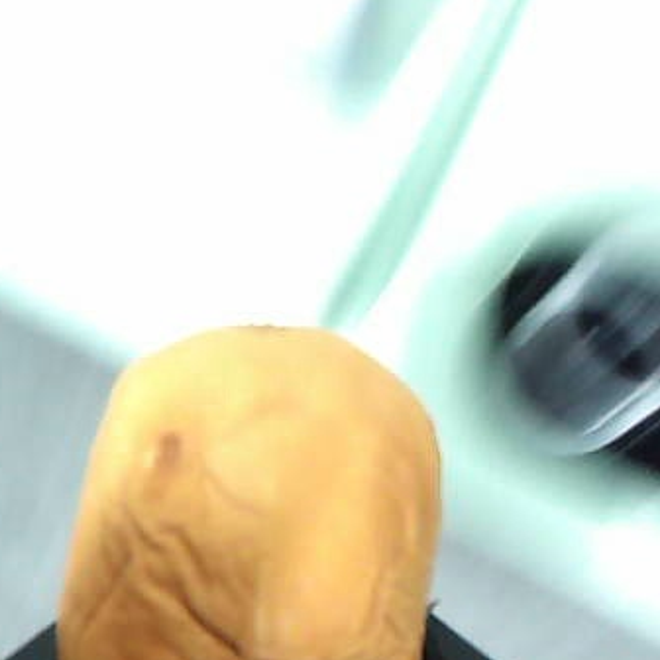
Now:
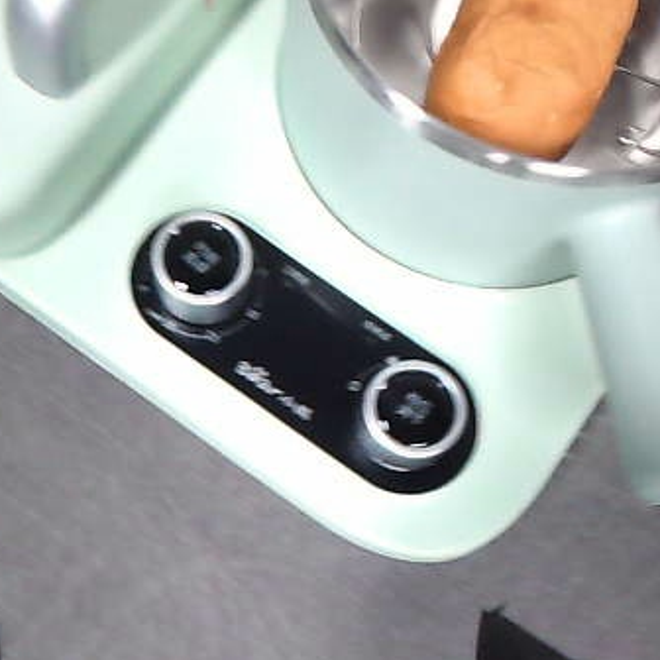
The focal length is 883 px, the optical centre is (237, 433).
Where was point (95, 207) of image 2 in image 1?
[352, 302]
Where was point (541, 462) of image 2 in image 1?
out of view
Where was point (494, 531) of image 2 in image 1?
out of view
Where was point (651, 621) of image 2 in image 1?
out of view
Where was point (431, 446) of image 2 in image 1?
out of view
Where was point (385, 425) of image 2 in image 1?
out of view
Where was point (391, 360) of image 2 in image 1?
out of view
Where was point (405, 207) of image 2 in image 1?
out of view
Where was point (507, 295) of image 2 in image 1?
out of view
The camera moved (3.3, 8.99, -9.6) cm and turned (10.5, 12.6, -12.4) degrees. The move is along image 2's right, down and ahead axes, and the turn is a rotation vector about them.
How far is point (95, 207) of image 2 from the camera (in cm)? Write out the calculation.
Match in image 1: (352, 302)
Lens distortion: small
With the camera's turn undone = (352, 302) rotated by (-10.5, -12.6, 12.4) degrees = (165, 471)
Disparity in y = 471 − 207 = 264 px
Pixels from centre = 471 − 433 = 38 px
Depth = (focal length × move down − pixels from centre × move ahead) / disparity = (883 × 8.99 − 38 × (-9.6)) / 264 = (7938.17 − (-364.8)) / 264 = 8302.97 / 264 = 31.5 cm
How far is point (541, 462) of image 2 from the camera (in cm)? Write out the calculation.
Match in image 1: out of view, so can't triangulate
Estimated depth ≈ 30.2 cm
